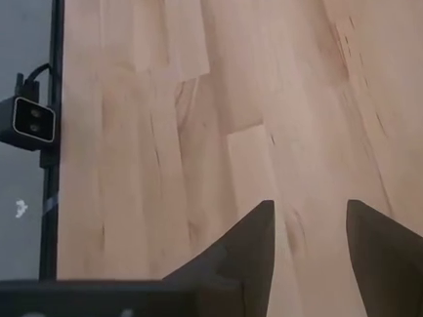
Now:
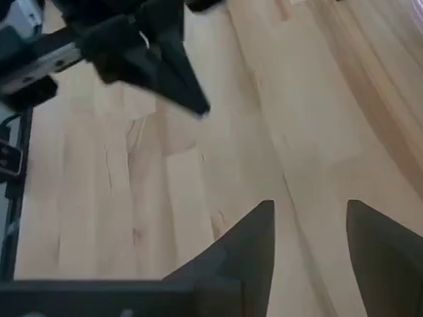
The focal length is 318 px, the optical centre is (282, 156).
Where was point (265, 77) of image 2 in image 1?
[353, 35]
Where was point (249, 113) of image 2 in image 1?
[332, 84]
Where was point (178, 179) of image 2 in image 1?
[241, 165]
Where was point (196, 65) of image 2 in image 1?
[260, 13]
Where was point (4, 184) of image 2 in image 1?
[37, 152]
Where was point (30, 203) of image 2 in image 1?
[68, 176]
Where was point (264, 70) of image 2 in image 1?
[351, 25]
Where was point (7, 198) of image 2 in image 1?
[42, 168]
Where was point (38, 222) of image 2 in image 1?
[78, 201]
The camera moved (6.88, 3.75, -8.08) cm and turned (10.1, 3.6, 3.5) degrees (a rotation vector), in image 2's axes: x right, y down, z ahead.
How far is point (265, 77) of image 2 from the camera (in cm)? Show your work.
Match in image 1: (353, 35)
Lens distortion: small
With the camera's turn undone = (353, 35) rotated by (-10.1, -3.6, -3.5) degrees = (324, 93)
Disparity in x = 324 - 265 = 59 px
Pixels from centre = 324 - 282 = 42 px
Depth = (focal length * move right - pixels from centre * move ahead) / disparity = (318 * 6.88 - 42 * (-8.08)) / 59 = (2187.84 - (-339.36)) / 59 = 2527.2 / 59 = 42.8 cm
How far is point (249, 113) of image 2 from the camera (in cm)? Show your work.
Match in image 1: (332, 84)
Lens distortion: small
With the camera's turn undone = (332, 84) rotated by (-10.1, -3.6, -3.5) degrees = (308, 139)
Disparity in x = 308 - 249 = 59 px
Pixels from centre = 308 - 282 = 26 px
Depth = (focal length * move right - pixels from centre * move ahead) / disparity = (318 * 6.88 - 26 * (-8.08)) / 59 = (2187.84 - (-210.08)) / 59 = 2397.92 / 59 = 40.6 cm
